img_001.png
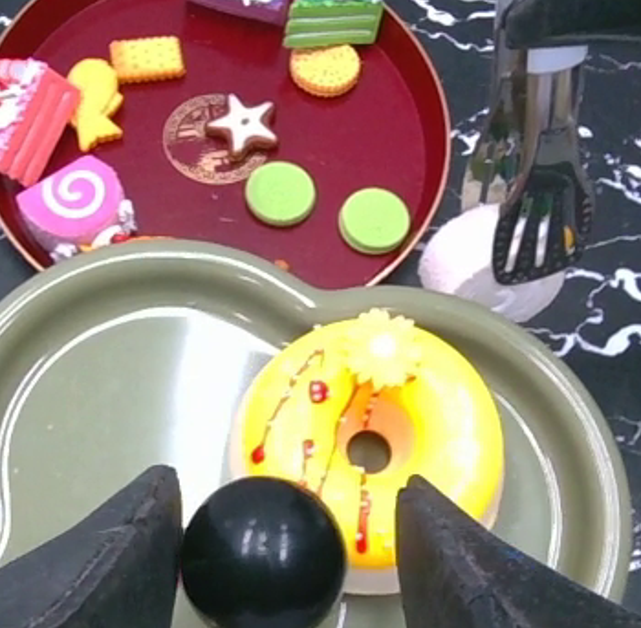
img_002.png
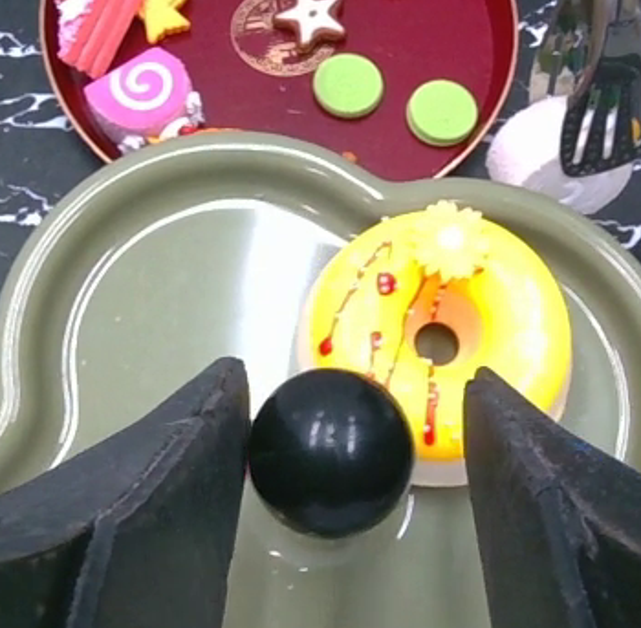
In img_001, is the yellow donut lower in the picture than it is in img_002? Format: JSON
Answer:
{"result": "yes"}
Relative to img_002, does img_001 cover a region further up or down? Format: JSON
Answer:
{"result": "up"}
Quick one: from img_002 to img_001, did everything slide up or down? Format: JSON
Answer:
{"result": "down"}
